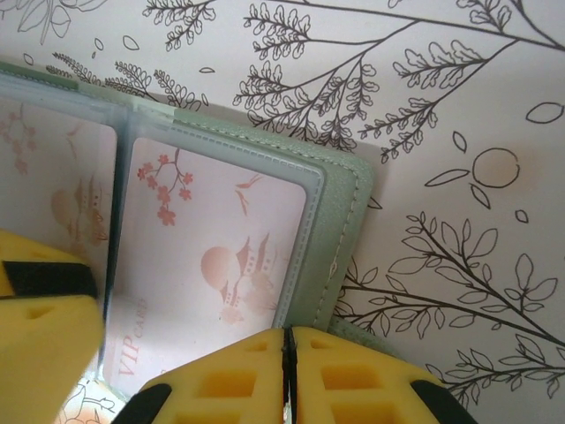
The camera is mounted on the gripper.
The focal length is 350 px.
Along the camera's viewing axis, the grey-green card holder at column 340, row 190 is 85 millimeters out.
Measured in 3D, the distance from the grey-green card holder at column 340, row 190 to the spot at pixel column 324, row 64 is 31 millimeters.
Between the spot at pixel column 453, row 293 and the spot at pixel column 128, row 269, the greater distance from the camera belongs to the spot at pixel column 128, row 269.
The real-world distance between the spot at pixel column 112, row 204 and the spot at pixel column 324, row 92 is approximately 72 millimeters.
Straight-line distance, the spot at pixel column 453, row 293 to the spot at pixel column 291, row 65: 69 millimeters.
